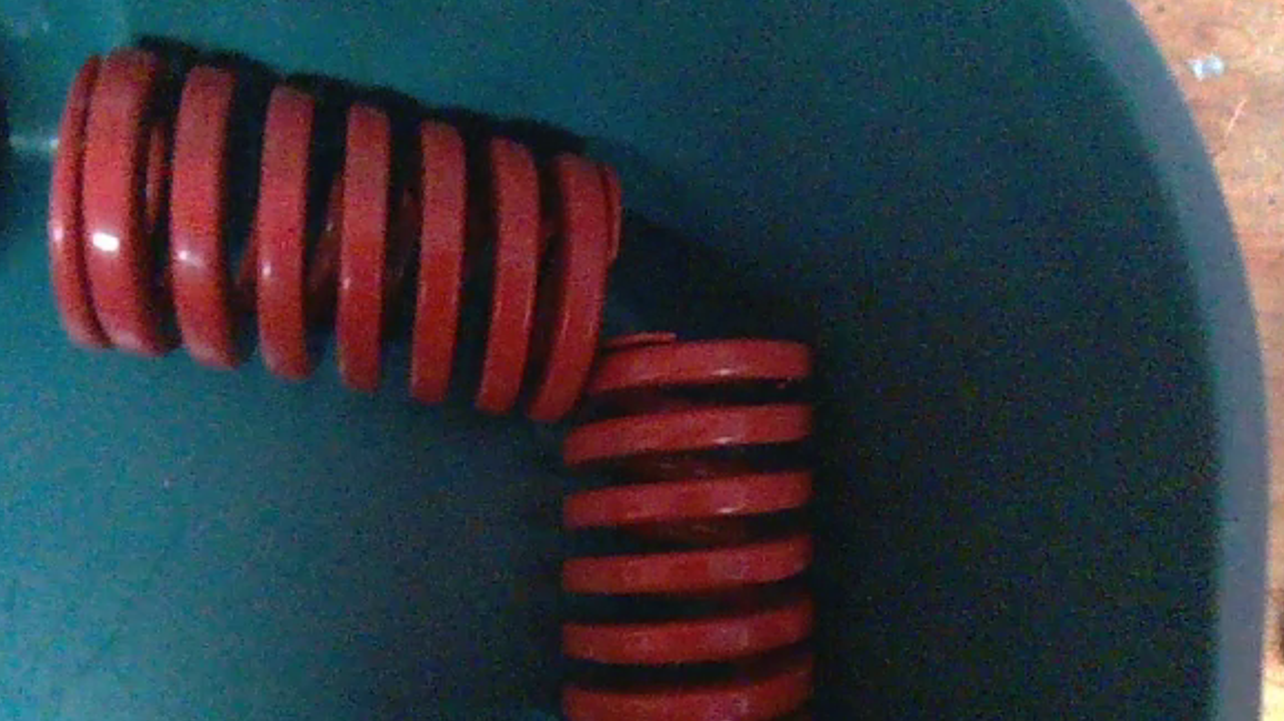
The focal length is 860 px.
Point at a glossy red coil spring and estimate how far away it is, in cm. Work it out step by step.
Position in the image: (147, 269)
Endpoints: (52, 187), (605, 280)
Size in pixels = sqrt((605 - 52)**2 + (280 - 187)**2) = 561 px
Physical size ~ 5.0 cm
Distance from the camera = focal length * physical size / size in pixels = 860 * 5.0 / 561 = 7.7 cm
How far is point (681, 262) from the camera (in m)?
0.101
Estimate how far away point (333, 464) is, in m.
0.103
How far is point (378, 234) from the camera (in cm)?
7.8
